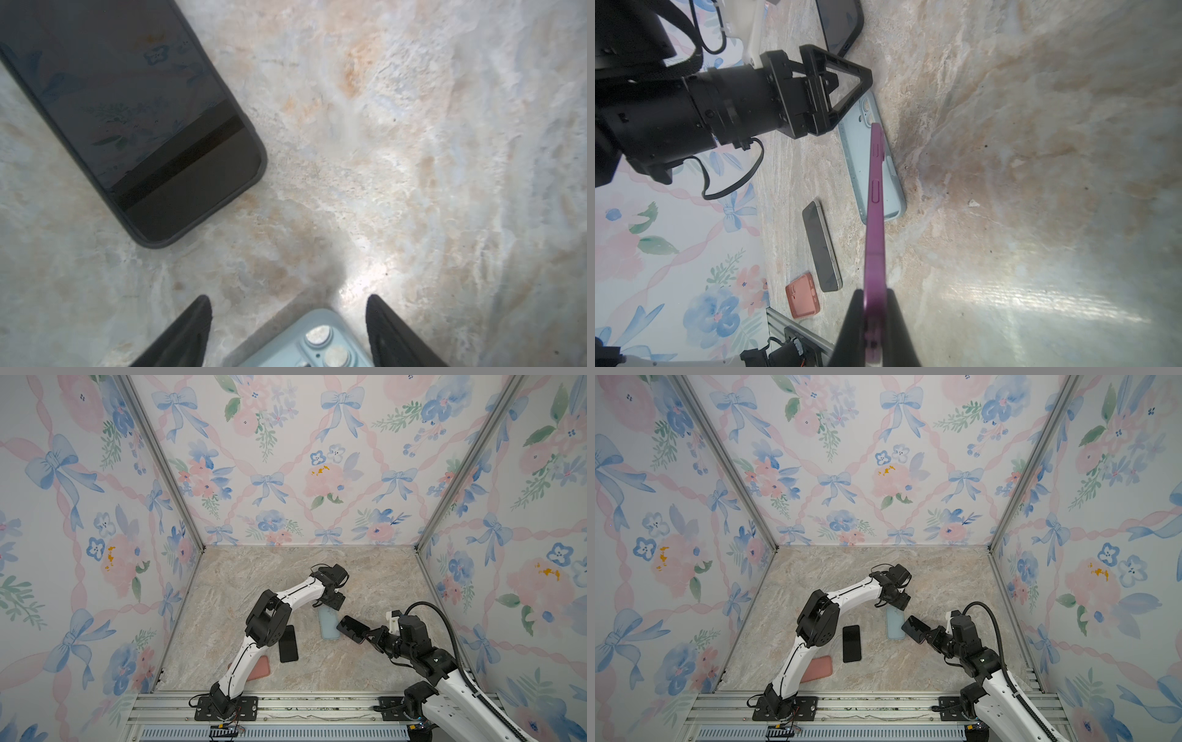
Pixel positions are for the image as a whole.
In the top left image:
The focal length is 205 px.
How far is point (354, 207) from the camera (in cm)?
11.1
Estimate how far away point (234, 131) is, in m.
0.097
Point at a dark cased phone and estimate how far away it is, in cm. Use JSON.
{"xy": [133, 120], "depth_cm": 9.5}
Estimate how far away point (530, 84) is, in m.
0.114
